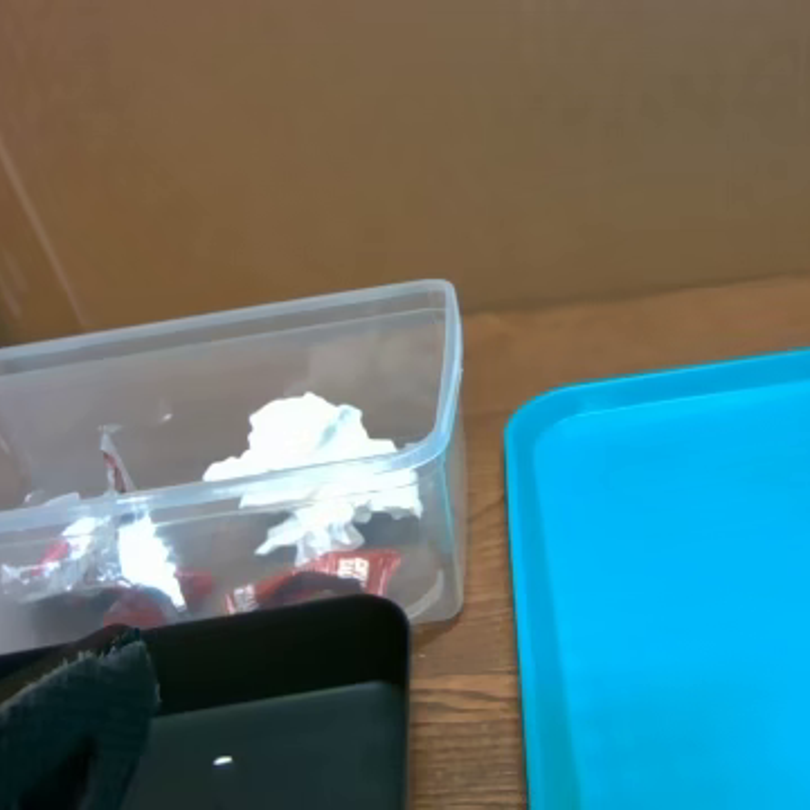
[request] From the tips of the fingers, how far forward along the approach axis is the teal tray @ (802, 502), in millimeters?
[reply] roughly 226 millimetres
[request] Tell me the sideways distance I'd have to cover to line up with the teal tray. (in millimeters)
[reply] 145 millimetres to the right
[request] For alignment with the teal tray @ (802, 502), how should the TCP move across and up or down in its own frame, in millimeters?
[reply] 145 millimetres to the right, 124 millimetres down
